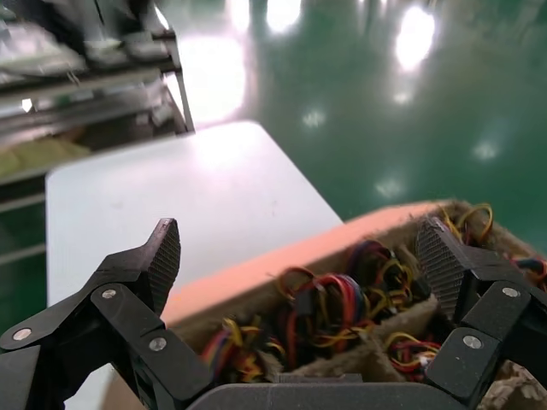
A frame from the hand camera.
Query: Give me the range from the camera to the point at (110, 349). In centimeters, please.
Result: 10.1 centimeters
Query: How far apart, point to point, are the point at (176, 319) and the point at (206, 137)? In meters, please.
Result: 0.787 meters
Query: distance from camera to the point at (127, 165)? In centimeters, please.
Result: 96.3 centimeters
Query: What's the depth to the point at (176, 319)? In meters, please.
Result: 0.324 meters
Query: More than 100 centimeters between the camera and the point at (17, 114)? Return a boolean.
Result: true
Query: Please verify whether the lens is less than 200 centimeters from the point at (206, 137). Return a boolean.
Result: true
